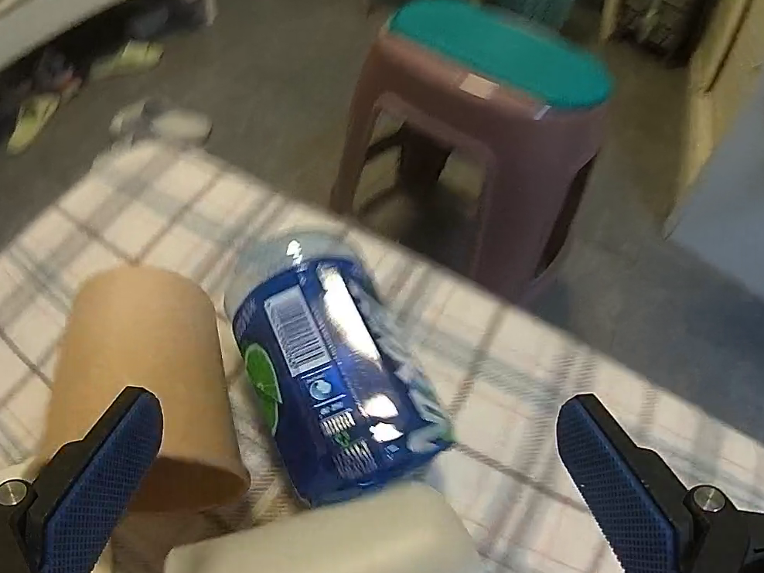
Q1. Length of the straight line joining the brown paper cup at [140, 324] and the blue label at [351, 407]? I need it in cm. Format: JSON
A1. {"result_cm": 8.6}

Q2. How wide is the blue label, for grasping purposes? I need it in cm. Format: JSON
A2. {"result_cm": 6.1}

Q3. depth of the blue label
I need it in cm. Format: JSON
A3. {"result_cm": 16.2}

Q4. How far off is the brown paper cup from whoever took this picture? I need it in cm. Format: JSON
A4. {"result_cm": 16.8}

